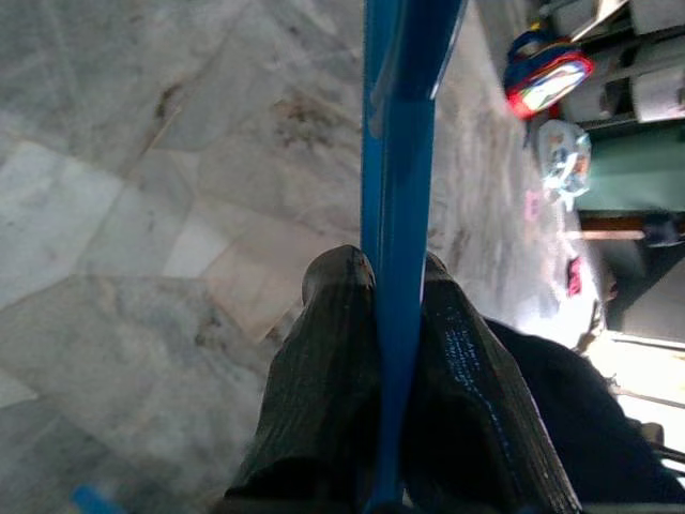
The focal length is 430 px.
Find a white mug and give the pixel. Not in frame
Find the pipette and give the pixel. Not in frame
The surface at x=110, y=498: less than 30 cm from camera? Yes or no? No
Point to a blue bar. x=397, y=161
Distance between the surface at x=294, y=217 and the surface at x=326, y=189 please 12.2 cm
